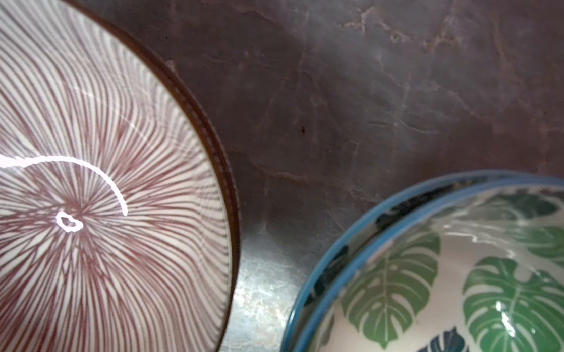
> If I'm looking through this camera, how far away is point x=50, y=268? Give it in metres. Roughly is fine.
about 0.12 metres
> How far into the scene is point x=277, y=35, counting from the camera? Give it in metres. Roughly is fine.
about 0.14 metres
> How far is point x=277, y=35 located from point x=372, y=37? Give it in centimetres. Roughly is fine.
about 4 centimetres
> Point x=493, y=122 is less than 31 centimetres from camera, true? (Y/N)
Y
